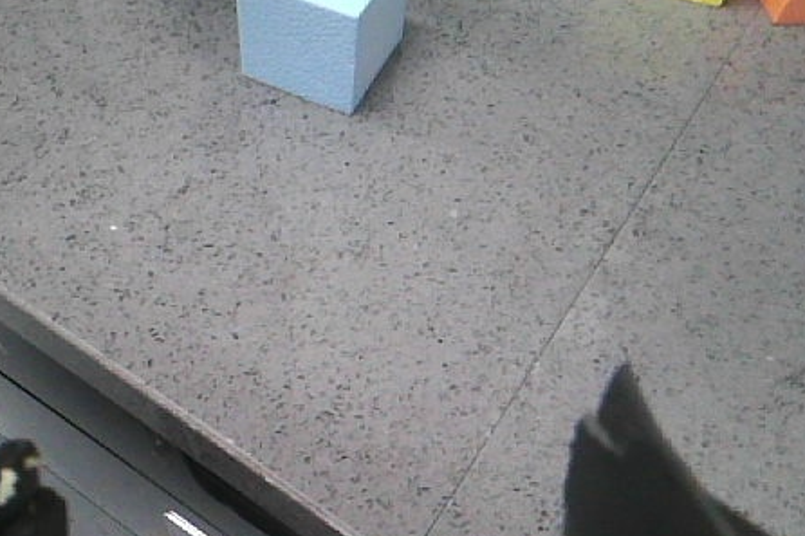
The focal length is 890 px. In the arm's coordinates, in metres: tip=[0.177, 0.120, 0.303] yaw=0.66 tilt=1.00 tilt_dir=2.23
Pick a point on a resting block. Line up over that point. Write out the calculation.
Resting block: at (323, 4)
Where the gripper would land: below the image
Error right in the image ≈ 0.010 m
Error up in the image ≈ 0.263 m
Image right, in the arm's axes = (cos(yaw), sin(yaw)) = (cos(0.66), sin(0.66)) = (0.790, 0.613)
Image up, in the arm's axes = (-sin(yaw), cos(yaw)) = (-0.613, 0.790)
Move = error right · image right + error up · image up = 0.010 · (0.790, 0.613) + 0.263 · (-0.613, 0.790) = (-0.153, 0.214) m
Goal = tip + move = (0.177, 0.120) + (-0.153, 0.214) = (0.024, 0.334) m
Length of the move = √((-0.153)² + 0.214²) = 0.263 m
Lined up already (within 0.02 m)? 0.263 ≥ 0.02, so no
